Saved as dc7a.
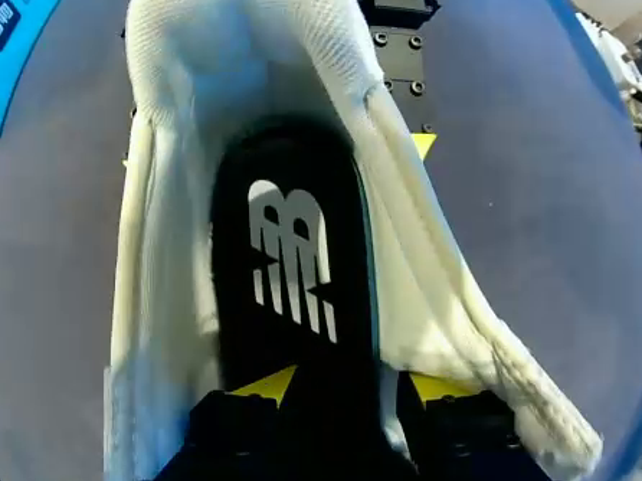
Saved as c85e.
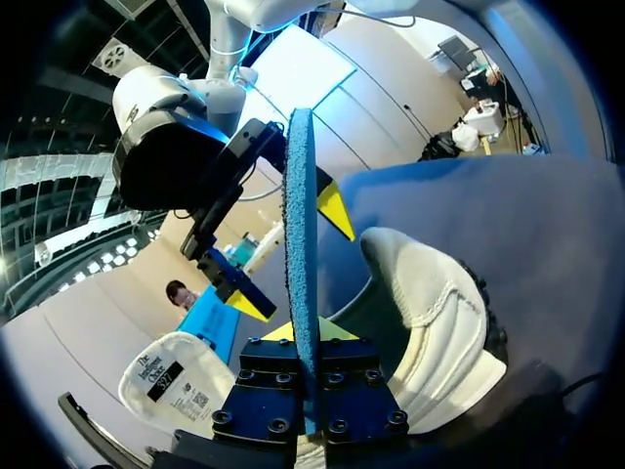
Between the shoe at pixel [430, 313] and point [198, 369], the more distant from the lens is point [198, 369].
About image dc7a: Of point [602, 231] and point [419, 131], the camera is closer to point [419, 131].
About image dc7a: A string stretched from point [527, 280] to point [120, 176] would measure 24.9 centimetres.
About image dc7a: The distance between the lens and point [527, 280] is 15.1 centimetres.
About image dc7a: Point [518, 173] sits 15.9 centimetres from the camera.
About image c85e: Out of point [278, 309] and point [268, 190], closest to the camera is point [278, 309].
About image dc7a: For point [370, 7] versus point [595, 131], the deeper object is point [595, 131].
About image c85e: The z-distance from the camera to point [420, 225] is 25.6 centimetres.
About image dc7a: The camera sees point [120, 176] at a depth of 14.7 centimetres.
